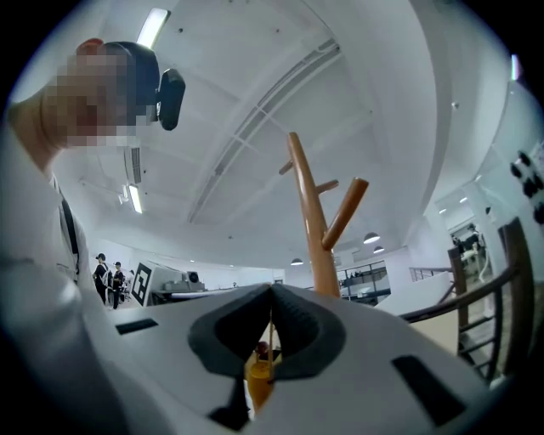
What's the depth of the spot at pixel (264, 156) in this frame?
About 2339 mm
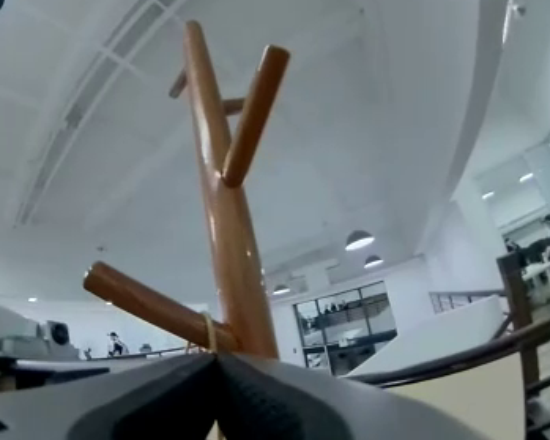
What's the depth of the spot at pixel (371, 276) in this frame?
About 6722 mm
